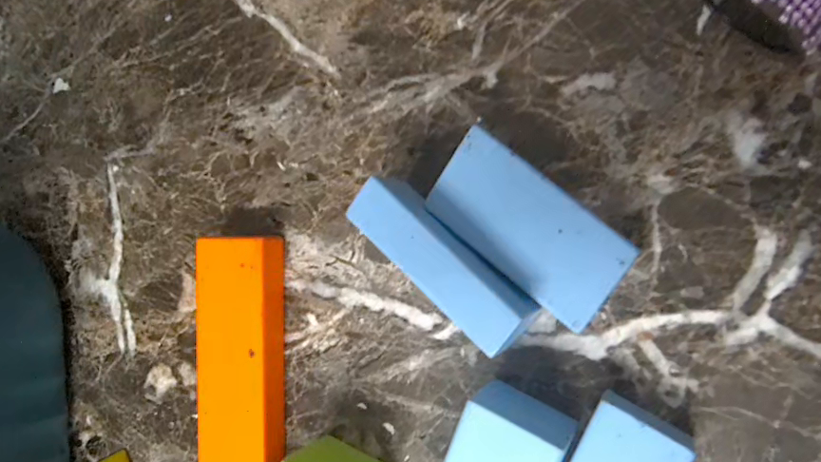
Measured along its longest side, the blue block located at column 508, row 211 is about 60 mm.
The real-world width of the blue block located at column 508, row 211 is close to 29 mm.
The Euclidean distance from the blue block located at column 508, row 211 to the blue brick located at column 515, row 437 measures 61 mm.
